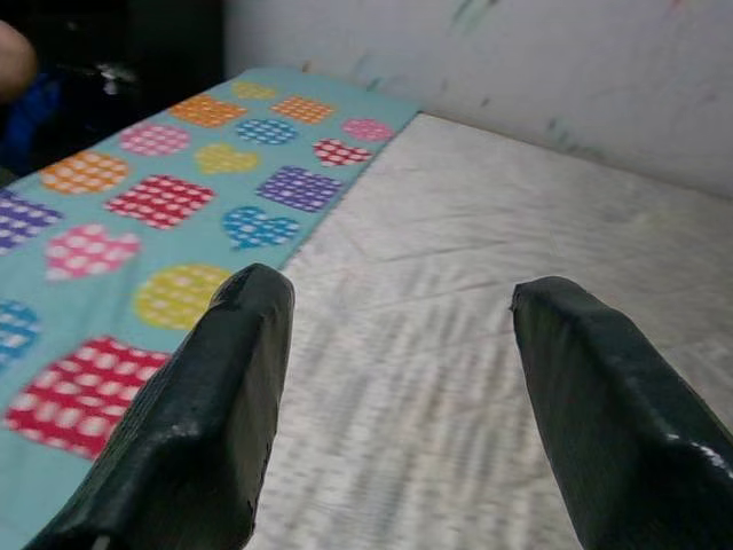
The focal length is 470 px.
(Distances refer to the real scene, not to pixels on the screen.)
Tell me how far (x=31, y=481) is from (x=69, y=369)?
127mm

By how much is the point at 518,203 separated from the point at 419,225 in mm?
261

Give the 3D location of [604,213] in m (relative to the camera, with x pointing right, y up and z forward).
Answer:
(0.515, 0.124, 1.009)

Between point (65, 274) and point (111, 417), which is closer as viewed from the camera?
point (111, 417)

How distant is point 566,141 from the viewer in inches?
49.34

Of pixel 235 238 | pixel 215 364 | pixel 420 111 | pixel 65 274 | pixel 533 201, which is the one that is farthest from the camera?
pixel 420 111

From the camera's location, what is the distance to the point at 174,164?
2.901ft

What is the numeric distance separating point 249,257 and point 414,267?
10.22 inches

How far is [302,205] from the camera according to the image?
84.7 cm

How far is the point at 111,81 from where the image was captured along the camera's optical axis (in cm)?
118.8

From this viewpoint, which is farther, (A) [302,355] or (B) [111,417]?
(A) [302,355]

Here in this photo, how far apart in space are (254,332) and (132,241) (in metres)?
0.716

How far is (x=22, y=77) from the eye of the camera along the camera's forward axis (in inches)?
37.97

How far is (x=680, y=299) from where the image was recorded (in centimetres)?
80.8

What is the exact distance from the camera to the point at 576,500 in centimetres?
7.5

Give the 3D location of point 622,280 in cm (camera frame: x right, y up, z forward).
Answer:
(45.3, -1.6, 82.6)

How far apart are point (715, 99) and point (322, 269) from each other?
3.429 feet

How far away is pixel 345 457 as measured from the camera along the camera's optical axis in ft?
1.597

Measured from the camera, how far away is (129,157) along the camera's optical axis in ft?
2.890

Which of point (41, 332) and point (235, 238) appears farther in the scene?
point (235, 238)

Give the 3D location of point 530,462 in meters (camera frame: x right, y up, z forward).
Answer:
(0.182, -0.211, 0.516)

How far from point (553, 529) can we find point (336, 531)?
216mm

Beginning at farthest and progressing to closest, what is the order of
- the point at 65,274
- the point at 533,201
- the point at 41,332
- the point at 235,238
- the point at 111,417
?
the point at 533,201 → the point at 235,238 → the point at 65,274 → the point at 41,332 → the point at 111,417
